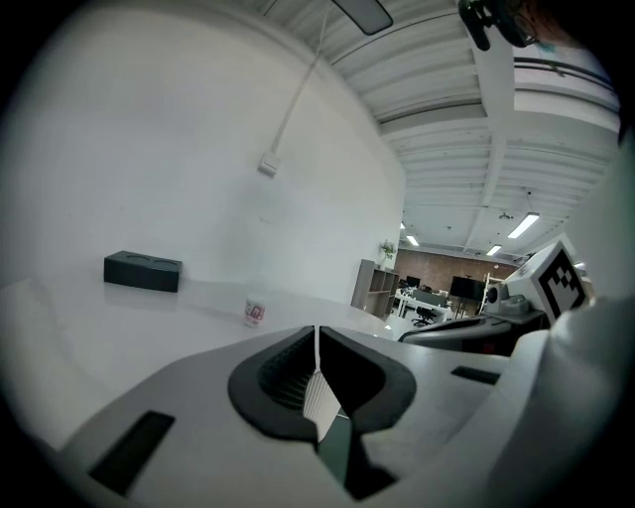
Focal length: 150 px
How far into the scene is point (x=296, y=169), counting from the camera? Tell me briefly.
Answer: Close to 0.720 meters.
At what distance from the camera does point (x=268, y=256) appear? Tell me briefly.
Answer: 0.694 meters, roughly.
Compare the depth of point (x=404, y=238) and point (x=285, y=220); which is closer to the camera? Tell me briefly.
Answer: Point (x=285, y=220), by the look of it.
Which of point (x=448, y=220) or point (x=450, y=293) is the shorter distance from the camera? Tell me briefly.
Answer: Point (x=448, y=220), it seems.
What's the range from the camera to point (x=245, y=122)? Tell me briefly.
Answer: Depth: 0.499 meters.
